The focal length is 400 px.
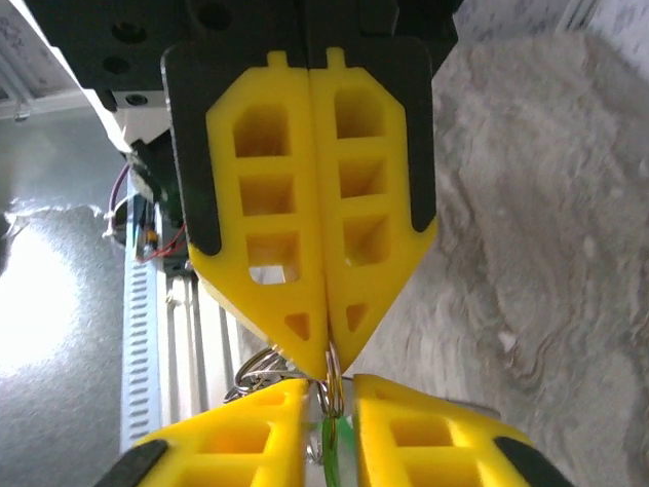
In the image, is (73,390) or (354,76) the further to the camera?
(73,390)

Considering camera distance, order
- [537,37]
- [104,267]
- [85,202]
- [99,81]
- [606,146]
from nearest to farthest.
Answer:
[99,81] < [104,267] < [85,202] < [606,146] < [537,37]

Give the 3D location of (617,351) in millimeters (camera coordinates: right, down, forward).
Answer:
(324, 120, 437)

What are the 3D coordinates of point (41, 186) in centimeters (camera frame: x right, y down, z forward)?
(-40.2, -8.1, 56.8)

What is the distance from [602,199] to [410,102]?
1.936ft

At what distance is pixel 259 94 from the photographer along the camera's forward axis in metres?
0.074

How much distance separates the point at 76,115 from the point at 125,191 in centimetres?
19.8

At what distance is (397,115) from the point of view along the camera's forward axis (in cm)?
8.0

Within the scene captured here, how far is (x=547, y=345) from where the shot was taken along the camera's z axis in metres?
0.442

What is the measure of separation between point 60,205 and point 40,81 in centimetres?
27.0

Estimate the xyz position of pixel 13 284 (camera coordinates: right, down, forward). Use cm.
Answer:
(-38.1, 5.0, 48.9)

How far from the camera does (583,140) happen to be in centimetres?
60.3

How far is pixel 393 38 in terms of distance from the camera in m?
0.079

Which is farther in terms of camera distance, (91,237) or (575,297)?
(91,237)

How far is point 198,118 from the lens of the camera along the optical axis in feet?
0.236

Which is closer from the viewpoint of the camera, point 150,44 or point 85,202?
point 150,44

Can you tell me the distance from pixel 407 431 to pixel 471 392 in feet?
1.289

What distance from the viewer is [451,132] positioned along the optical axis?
614 millimetres

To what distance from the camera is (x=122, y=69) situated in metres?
0.097

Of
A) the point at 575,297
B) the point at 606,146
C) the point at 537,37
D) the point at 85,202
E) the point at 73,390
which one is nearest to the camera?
the point at 73,390

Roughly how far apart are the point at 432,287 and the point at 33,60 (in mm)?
704

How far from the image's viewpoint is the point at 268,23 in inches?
3.01

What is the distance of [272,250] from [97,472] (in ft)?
1.408
